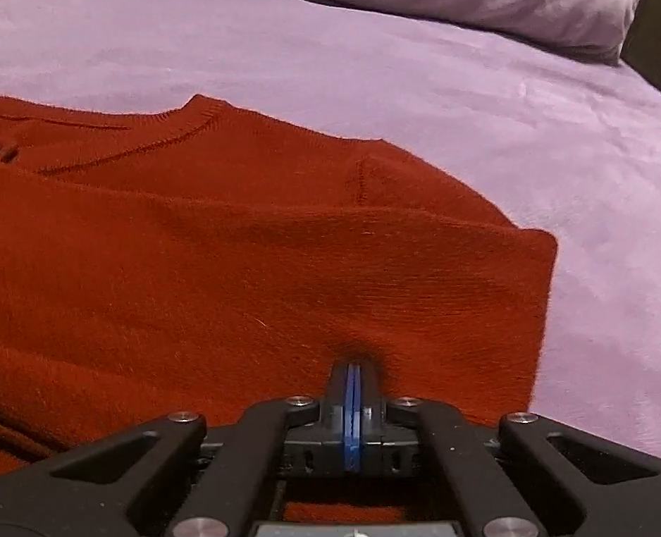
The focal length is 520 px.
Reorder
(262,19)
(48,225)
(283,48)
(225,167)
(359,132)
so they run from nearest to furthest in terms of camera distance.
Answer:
(48,225) → (225,167) → (359,132) → (283,48) → (262,19)

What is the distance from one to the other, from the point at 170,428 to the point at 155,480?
17 millimetres

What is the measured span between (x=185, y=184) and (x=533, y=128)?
25.7cm

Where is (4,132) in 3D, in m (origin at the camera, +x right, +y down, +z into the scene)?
(-0.172, -0.070, 0.230)

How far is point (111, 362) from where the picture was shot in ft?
0.455

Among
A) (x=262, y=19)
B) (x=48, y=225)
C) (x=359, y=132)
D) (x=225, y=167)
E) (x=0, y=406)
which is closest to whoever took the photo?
(x=0, y=406)

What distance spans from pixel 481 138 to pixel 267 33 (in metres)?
0.230

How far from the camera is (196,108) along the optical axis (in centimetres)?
26.7

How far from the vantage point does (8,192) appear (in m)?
0.182

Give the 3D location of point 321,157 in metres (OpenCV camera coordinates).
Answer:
(-0.004, -0.053, 0.249)

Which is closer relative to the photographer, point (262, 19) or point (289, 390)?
point (289, 390)

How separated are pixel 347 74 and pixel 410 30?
0.671 ft

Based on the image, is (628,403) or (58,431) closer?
(58,431)

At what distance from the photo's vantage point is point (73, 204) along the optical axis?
18.5 cm

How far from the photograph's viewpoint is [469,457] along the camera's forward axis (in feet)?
0.251

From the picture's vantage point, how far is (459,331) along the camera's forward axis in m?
0.166

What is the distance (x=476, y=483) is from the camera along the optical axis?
6.7cm

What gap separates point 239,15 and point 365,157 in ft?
1.077

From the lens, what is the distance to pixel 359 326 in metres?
0.164

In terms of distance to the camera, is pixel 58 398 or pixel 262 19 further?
pixel 262 19

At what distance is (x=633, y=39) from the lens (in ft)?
8.962

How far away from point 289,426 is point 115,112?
0.783ft

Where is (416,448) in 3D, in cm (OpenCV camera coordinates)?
(1.6, 3.4, 9.3)
